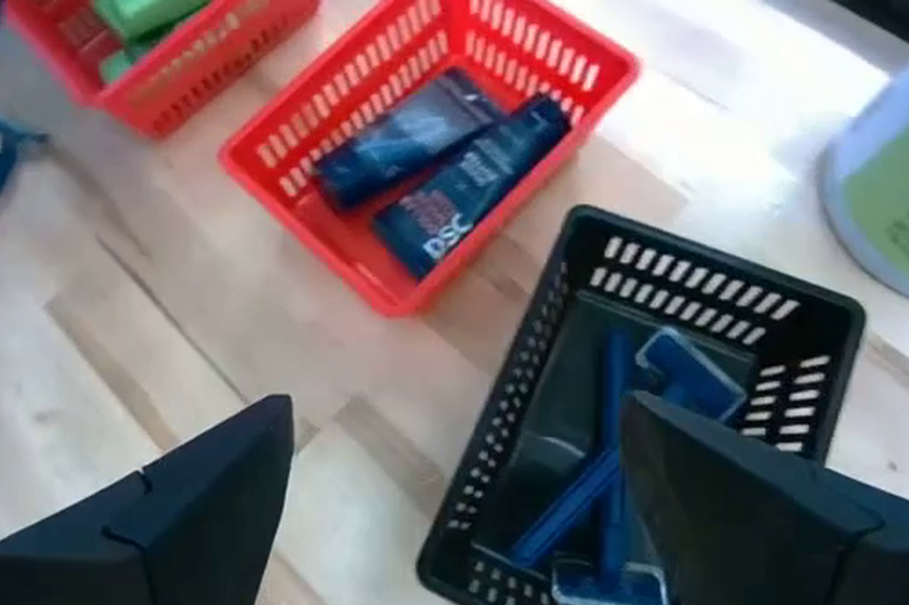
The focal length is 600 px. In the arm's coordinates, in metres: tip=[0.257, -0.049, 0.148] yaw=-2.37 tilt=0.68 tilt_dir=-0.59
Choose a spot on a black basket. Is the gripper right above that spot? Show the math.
Black basket: at (558, 374)
Where the gripper would land: (496, 473)
Offset right in the image ≈ 0.028 m
Offset up in the image ≈ 0.044 m
Image right, in the arm's axes = (cos(yaw), sin(yaw)) = (cos(-2.37), sin(-2.37)) = (-0.717, -0.697)
Image up, in the arm's axes = (-sin(yaw), cos(yaw)) = (0.697, -0.717)
Move = offset right × image right + offset up × image up = 0.028 × (-0.717, -0.697) + 0.044 × (0.697, -0.717) = (0.011, -0.051) m
Target = tip + move = (0.257, -0.049) + (0.011, -0.051) = (0.268, -0.100) m
Length of the move = √(0.011² + (-0.051)²) = 0.052 m
Lined up (within 0.02 m)? 0.052 ≥ 0.02, so no
